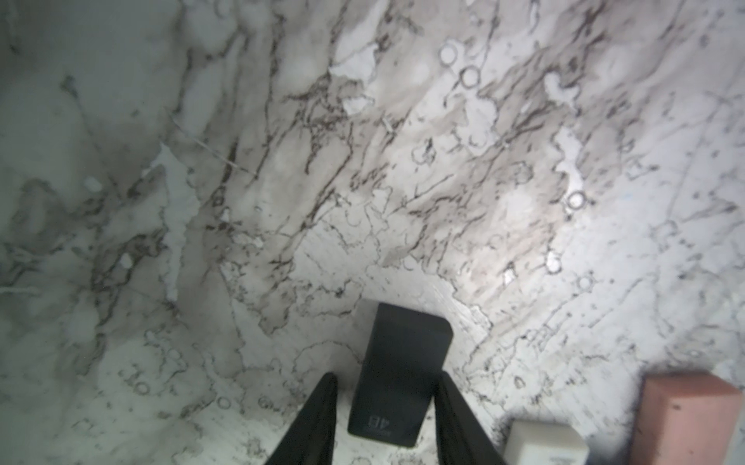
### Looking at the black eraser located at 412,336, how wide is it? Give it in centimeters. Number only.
2.4

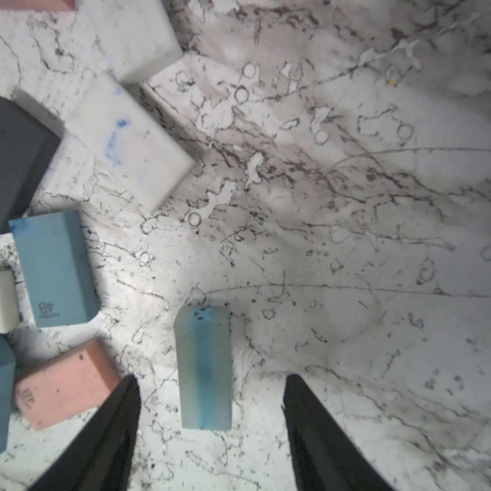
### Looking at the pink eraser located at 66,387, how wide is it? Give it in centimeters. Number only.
2.5

